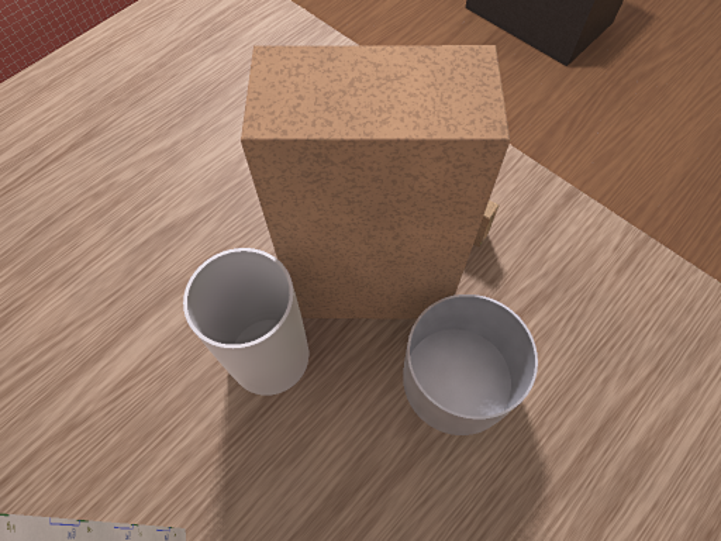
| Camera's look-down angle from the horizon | 63 degrees |
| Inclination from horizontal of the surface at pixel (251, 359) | 90 degrees |
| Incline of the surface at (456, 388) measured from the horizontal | 0 degrees |
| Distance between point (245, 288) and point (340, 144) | 16.9 cm |
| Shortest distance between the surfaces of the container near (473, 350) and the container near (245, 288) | 7.3 cm |
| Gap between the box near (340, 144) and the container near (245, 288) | 0.4 cm |
